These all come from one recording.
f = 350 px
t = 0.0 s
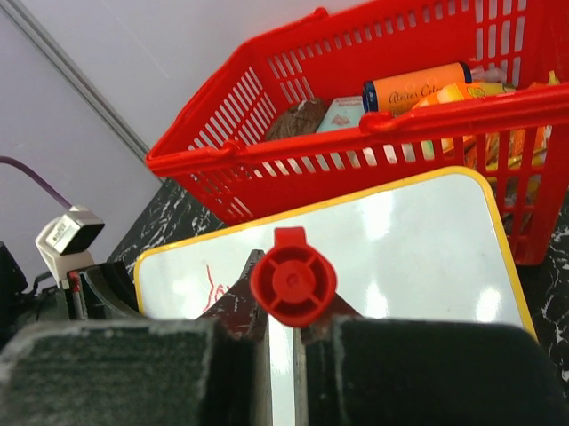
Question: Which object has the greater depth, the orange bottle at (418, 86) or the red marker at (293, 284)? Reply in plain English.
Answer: Of the orange bottle at (418, 86) and the red marker at (293, 284), the one farther from the camera is the orange bottle.

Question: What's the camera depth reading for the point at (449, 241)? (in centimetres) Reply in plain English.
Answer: Judging by eye, the point at (449, 241) is 25.6 cm from the camera.

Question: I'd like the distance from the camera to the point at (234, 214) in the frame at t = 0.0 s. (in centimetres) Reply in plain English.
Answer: The range from the camera to the point at (234, 214) in the frame at t = 0.0 s is 47.3 cm.

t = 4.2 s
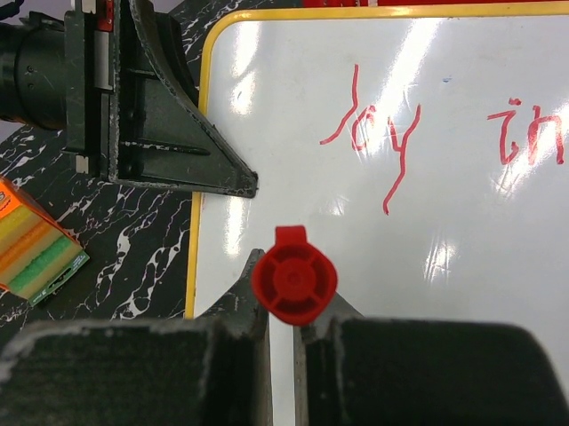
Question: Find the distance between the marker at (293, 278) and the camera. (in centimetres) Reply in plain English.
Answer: In this image, the depth of the marker at (293, 278) is roughly 6.4 cm.

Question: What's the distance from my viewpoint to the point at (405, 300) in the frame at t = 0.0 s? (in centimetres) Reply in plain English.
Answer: The depth of the point at (405, 300) in the frame at t = 0.0 s is 26.6 cm.

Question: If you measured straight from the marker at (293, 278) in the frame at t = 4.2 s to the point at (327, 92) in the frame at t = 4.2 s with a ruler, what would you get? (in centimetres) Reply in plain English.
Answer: The real-world distance between the marker at (293, 278) in the frame at t = 4.2 s and the point at (327, 92) in the frame at t = 4.2 s is approximately 15.7 cm.

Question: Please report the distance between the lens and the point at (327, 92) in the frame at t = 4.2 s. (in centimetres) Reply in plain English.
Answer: The estimated depth of the point at (327, 92) in the frame at t = 4.2 s from the camera is 19.6 cm.

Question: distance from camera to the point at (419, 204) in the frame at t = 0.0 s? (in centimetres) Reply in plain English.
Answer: The range from the camera to the point at (419, 204) in the frame at t = 0.0 s is 26.7 cm.

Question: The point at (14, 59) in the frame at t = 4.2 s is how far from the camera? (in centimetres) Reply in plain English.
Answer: Judging by eye, the point at (14, 59) in the frame at t = 4.2 s is 18.7 cm from the camera.

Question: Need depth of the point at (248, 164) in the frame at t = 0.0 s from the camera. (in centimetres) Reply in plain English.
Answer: The depth of the point at (248, 164) in the frame at t = 0.0 s is 36.7 cm.

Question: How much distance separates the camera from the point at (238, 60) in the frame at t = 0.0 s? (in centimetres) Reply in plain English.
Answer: The point at (238, 60) in the frame at t = 0.0 s has a depth from the camera of 56.3 cm.

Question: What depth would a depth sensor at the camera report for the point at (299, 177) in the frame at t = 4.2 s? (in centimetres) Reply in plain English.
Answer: Measured from the camera, the point at (299, 177) in the frame at t = 4.2 s is 20.5 cm away.

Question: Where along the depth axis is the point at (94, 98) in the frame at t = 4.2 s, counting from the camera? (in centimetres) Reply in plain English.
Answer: From the lens, the point at (94, 98) in the frame at t = 4.2 s is about 18.3 cm away.

